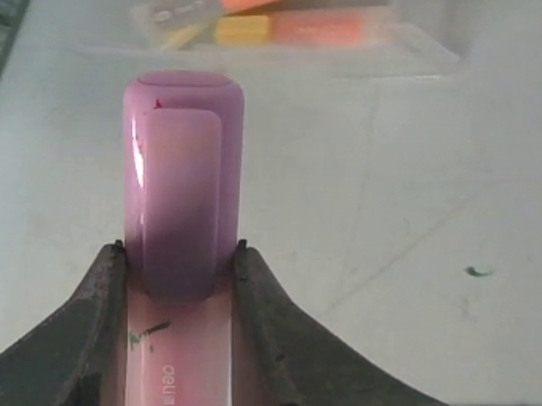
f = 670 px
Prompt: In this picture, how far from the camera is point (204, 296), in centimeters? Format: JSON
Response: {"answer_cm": 14.0}

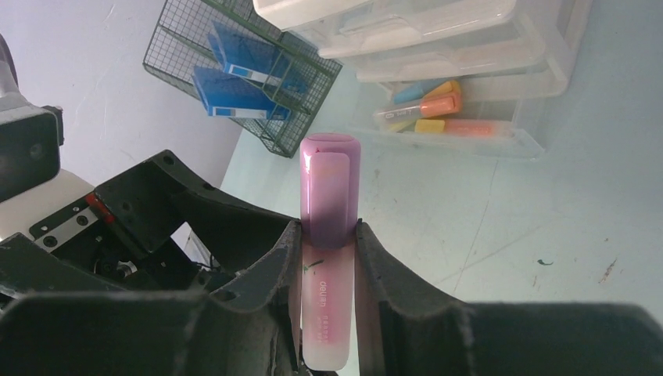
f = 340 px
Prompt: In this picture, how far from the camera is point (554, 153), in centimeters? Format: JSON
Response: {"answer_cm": 32.1}

